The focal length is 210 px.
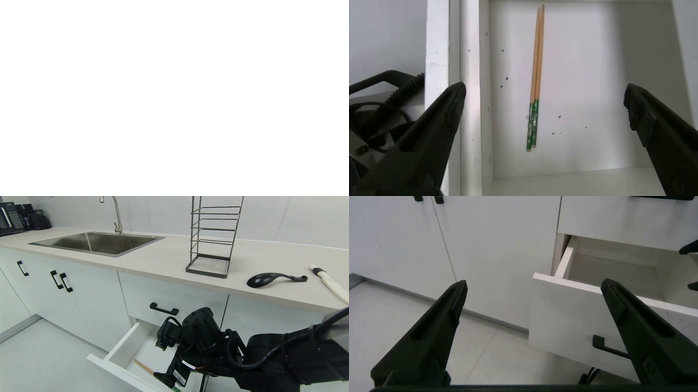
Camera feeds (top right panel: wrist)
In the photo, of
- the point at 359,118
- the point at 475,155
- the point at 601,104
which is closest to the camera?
the point at 475,155

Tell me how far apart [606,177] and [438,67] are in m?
0.252

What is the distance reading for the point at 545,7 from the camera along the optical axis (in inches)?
13.96

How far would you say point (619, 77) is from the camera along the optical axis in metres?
0.343

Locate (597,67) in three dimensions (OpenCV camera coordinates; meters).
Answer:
(0.124, -0.051, 0.345)

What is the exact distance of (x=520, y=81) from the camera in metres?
0.342

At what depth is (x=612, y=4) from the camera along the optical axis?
35.9 cm

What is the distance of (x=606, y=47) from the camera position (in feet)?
1.147

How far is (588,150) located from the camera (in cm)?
32.4

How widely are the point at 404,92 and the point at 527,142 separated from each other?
1.011 feet

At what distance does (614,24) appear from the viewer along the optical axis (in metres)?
0.355

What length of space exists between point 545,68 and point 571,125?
10.2 cm

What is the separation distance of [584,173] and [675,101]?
0.197 meters

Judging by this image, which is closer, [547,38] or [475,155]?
[475,155]

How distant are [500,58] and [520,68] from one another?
0.038 m

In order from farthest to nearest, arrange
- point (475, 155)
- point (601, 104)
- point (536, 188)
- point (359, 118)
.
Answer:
1. point (359, 118)
2. point (601, 104)
3. point (536, 188)
4. point (475, 155)

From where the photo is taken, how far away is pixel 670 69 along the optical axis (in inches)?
13.64

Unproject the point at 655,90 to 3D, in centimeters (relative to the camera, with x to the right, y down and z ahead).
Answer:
(22.1, -1.2, 34.1)

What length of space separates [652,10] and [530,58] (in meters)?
0.235

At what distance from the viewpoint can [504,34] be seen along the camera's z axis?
1.157 feet

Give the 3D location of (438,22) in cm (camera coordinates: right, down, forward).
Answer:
(-6.9, -6.1, 16.9)

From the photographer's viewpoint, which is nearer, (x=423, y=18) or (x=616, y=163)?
(x=616, y=163)
